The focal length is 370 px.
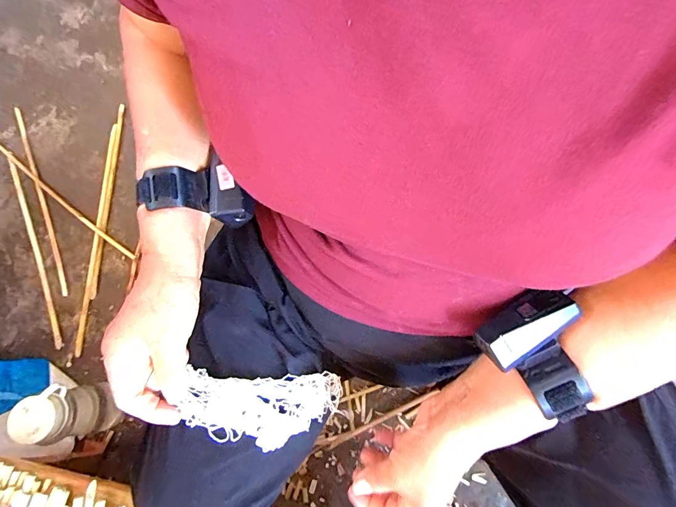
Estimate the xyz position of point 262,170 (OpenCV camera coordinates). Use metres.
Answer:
(-0.046, -0.050, 0.224)

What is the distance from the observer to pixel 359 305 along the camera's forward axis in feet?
1.009

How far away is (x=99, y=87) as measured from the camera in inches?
34.39

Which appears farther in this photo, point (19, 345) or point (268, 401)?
point (19, 345)

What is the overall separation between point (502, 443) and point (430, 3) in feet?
0.930

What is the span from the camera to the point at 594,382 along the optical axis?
0.251 m

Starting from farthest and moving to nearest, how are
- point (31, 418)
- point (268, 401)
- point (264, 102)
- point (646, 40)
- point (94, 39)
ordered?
1. point (94, 39)
2. point (31, 418)
3. point (268, 401)
4. point (264, 102)
5. point (646, 40)

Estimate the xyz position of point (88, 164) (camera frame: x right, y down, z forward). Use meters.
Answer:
(-0.562, -0.201, 0.832)

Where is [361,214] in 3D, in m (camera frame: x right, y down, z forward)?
(0.014, -0.022, 0.212)

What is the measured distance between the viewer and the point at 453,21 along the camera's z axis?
5.42 inches

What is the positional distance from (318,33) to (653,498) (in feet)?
1.294

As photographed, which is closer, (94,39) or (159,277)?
(159,277)

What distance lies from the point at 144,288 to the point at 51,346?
0.605m

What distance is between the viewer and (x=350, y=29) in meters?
0.157

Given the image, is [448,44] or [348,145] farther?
[348,145]

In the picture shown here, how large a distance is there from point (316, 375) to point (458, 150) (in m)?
0.280

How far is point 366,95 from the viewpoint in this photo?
173 millimetres

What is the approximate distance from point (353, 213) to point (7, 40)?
3.879ft

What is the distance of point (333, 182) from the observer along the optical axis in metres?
0.205

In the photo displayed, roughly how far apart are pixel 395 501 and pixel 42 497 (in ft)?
1.304

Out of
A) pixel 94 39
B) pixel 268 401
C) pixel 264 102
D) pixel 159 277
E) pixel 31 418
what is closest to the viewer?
pixel 264 102

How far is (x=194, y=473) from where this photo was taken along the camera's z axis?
1.068 ft

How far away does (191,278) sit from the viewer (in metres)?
0.296
